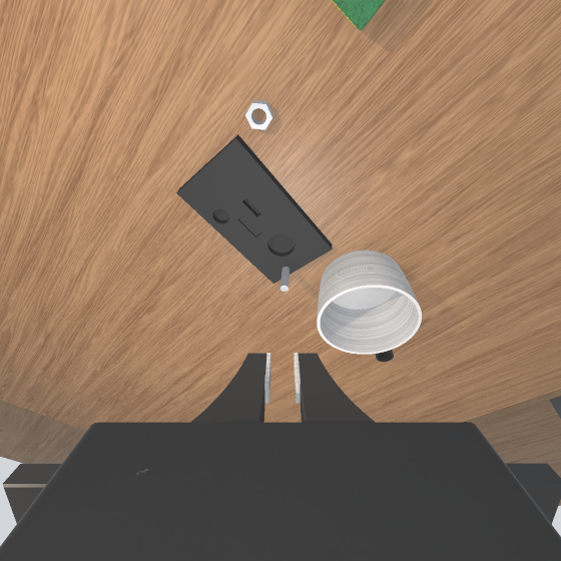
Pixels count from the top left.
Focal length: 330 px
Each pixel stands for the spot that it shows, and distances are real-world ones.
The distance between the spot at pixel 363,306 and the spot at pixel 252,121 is 32.9cm.
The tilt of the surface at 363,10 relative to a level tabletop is 0°.
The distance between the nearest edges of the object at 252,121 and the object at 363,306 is 20.2cm.
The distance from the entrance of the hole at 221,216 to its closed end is 0.9cm.
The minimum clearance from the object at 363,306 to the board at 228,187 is 2.4cm.
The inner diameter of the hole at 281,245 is 3.8cm.
